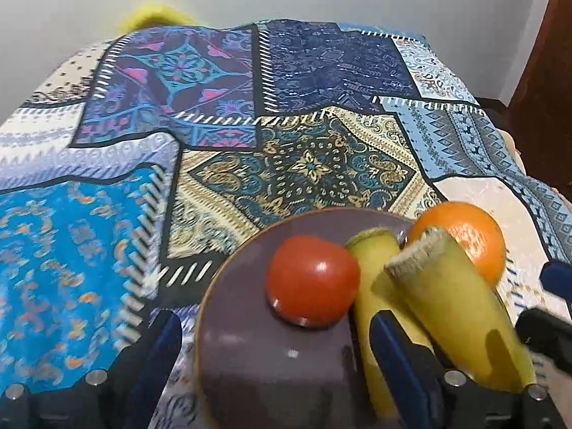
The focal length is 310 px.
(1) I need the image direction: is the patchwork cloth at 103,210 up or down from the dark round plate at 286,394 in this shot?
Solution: Up
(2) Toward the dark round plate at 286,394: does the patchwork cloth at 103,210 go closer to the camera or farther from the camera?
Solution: Closer
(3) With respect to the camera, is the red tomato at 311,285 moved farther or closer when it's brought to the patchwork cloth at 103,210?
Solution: Farther
